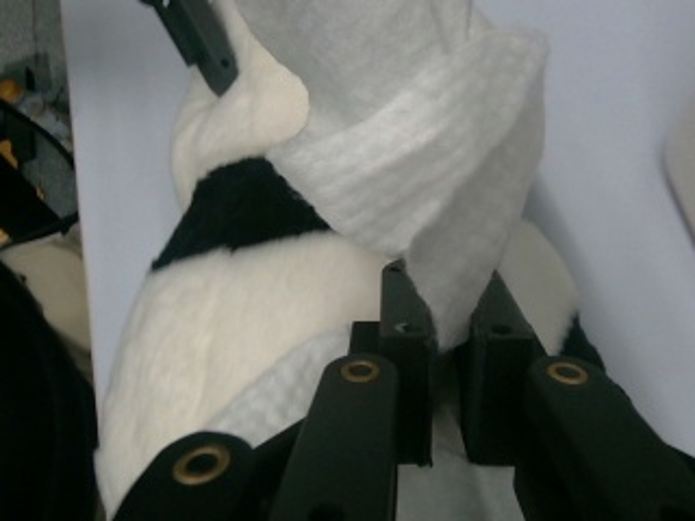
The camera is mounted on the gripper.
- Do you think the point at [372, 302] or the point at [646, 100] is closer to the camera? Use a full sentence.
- Of the point at [372, 302] and the point at [646, 100], the camera is closer to the point at [372, 302].
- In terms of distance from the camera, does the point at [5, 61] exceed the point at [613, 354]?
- yes
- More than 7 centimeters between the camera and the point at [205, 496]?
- no
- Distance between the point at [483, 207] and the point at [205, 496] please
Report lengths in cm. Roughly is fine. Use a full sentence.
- The distance of the point at [483, 207] from the point at [205, 496] is about 7 centimeters.
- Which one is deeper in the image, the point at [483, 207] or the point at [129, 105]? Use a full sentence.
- Comparing the point at [483, 207] and the point at [129, 105], the more distant object is the point at [129, 105].
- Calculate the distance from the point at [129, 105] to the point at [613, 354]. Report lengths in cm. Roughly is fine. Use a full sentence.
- Taking depth into account, the point at [129, 105] and the point at [613, 354] are 31 centimeters apart.
